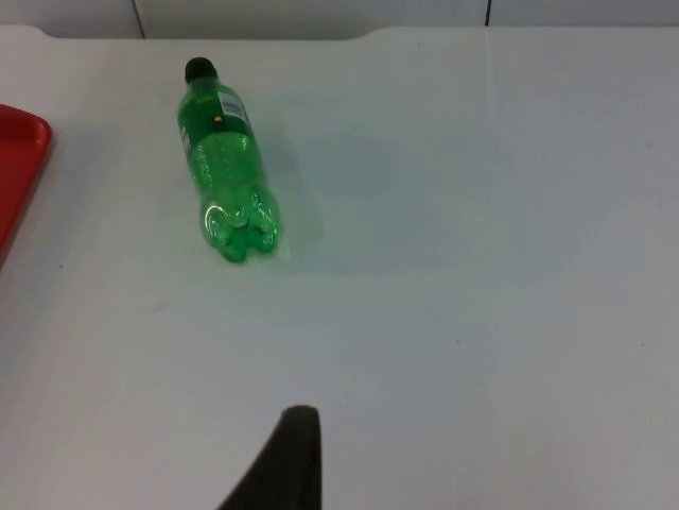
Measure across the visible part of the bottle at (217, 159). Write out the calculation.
Physical size ≈ 5.7 cm
Edge pixels: (189, 168), (258, 148)
Apparent size = √((258 - 189)² + (168 - 148)²) = 72 px
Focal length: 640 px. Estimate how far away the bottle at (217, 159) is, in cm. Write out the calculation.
Distance = focal length · physical size / apparent size = 640 · 5.7 / 72 = 50.7 cm
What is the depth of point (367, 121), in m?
0.63
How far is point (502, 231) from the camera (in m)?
0.53
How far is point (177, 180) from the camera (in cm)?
58.3
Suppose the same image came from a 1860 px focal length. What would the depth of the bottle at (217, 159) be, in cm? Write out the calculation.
Distance = focal length · physical size / apparent size = 1860 · 5.7 / 72 = 147.2 cm
